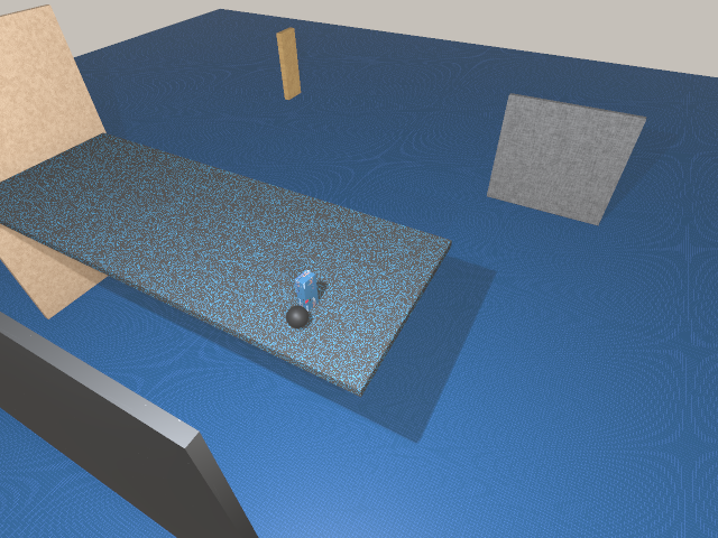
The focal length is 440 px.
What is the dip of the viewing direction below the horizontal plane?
43 degrees
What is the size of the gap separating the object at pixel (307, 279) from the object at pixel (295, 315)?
0.015 metres
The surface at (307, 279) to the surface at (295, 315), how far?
0.092 metres
